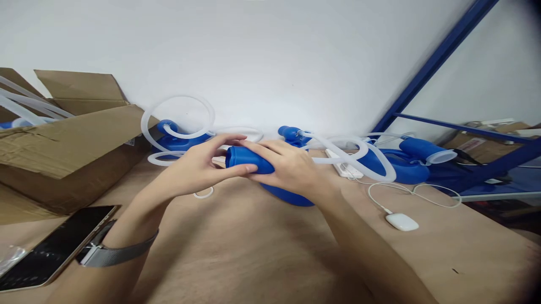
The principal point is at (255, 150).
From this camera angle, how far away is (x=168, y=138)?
0.522 meters

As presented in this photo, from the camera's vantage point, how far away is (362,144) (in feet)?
1.088

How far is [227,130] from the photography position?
594 mm

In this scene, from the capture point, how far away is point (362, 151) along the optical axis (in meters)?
0.306

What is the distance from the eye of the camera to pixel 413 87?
525 mm

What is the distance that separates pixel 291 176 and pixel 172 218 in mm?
333

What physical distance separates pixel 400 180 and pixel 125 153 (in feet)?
3.292

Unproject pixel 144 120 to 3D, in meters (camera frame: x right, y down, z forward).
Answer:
(-0.344, -0.124, 0.404)

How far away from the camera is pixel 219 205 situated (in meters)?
0.359

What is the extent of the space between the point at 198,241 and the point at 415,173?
0.722 meters

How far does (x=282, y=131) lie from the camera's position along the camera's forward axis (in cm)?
51.9

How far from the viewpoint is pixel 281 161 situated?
7.13 inches

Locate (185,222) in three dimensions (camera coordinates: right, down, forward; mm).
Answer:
(-167, 225, 311)

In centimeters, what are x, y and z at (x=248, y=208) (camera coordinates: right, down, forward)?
(-1.9, 20.5, 35.1)

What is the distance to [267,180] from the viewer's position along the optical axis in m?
0.209
